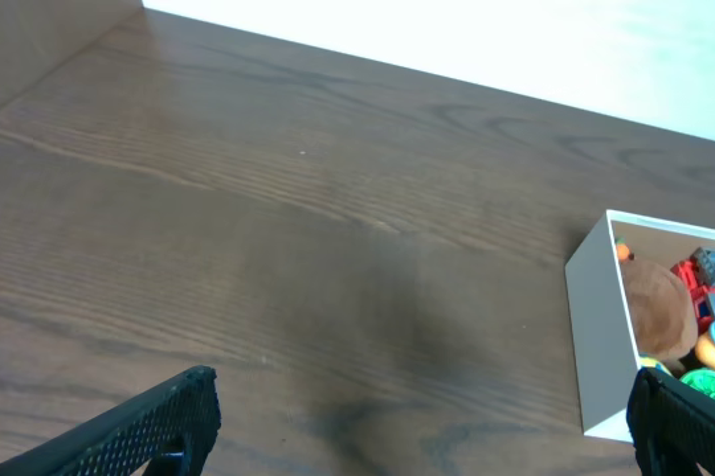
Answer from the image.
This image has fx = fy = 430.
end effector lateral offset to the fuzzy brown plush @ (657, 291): right 21.5 cm
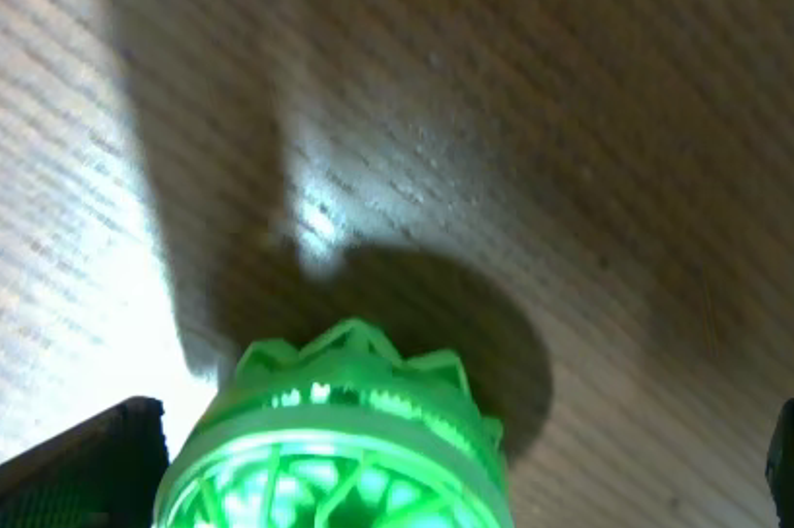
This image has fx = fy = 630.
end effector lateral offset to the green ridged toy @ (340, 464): left 1.4 cm
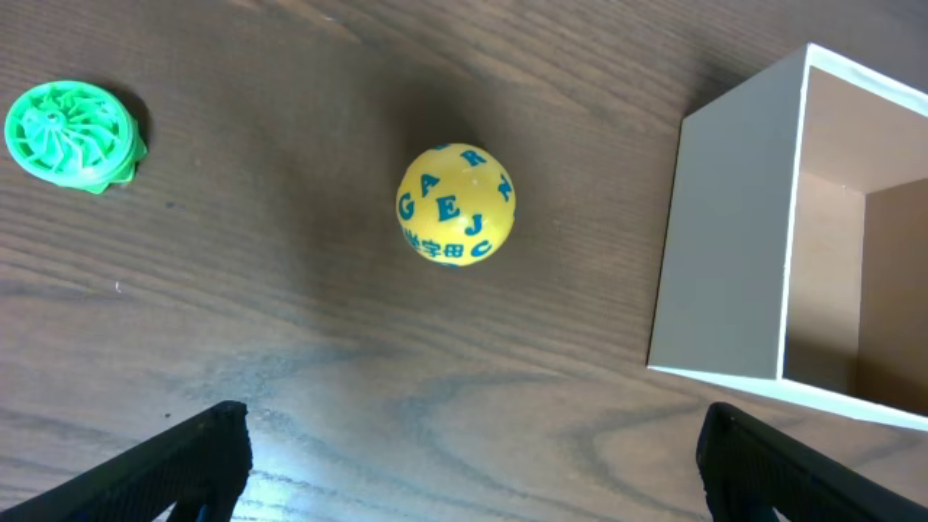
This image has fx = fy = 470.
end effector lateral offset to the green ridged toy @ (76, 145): left 18.8 cm
